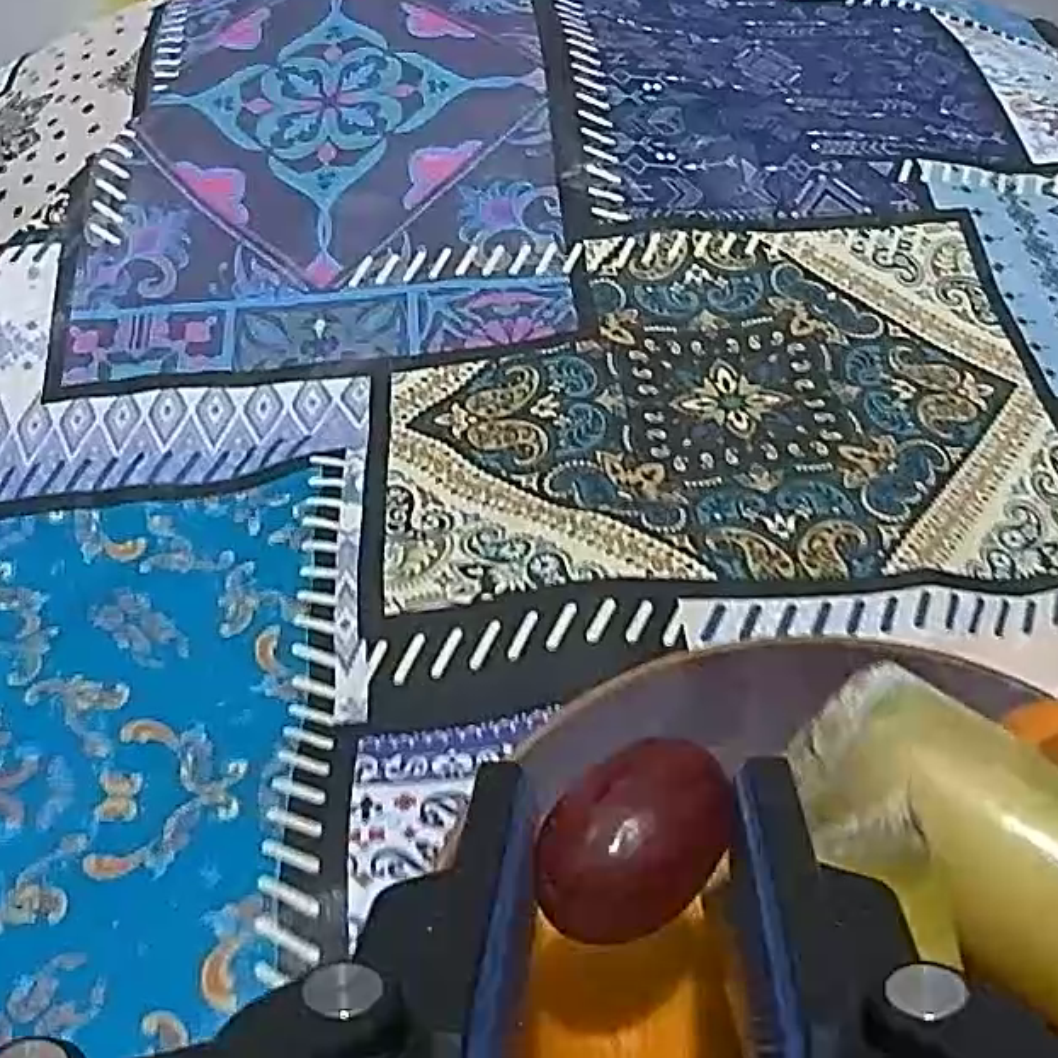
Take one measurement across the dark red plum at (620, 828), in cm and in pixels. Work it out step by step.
True size ≈ 1.9 cm
Edges: (575, 783), (693, 901)
Size in pixels = √((693 − 575)² + (901 − 783)²) = 167 px
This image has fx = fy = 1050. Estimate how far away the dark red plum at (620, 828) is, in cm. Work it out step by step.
Depth = focal length × true size / size in pixels = 1050 × 1.9 / 167 = 11.9 cm
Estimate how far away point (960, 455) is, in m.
0.343
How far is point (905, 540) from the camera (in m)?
0.303
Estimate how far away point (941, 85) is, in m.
0.466
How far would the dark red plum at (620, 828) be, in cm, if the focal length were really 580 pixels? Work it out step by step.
Depth = focal length × true size / size in pixels = 580 × 1.9 / 167 = 6.6 cm
